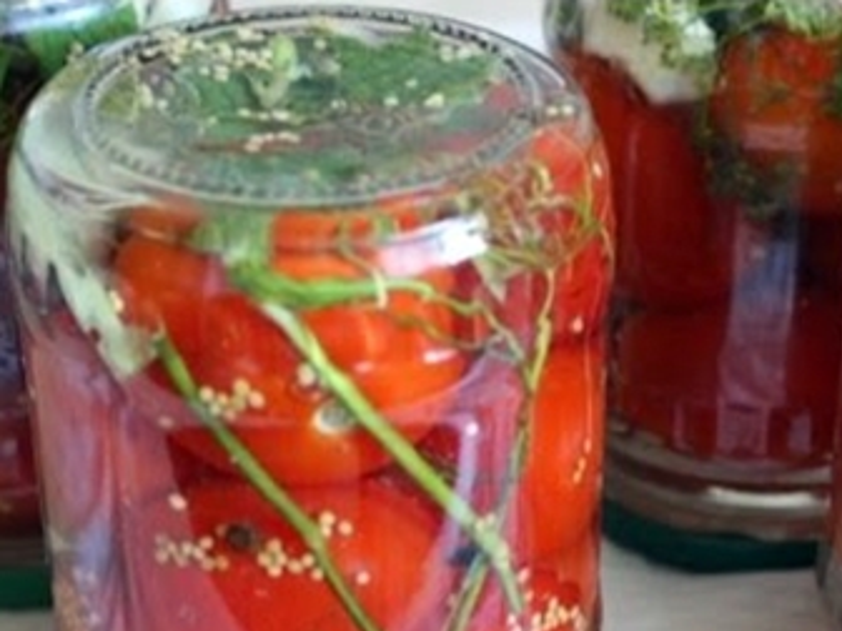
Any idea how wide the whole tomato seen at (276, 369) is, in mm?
54 mm
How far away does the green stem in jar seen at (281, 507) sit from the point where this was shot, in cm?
56.5 cm
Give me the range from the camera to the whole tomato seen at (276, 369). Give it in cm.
55.4 cm
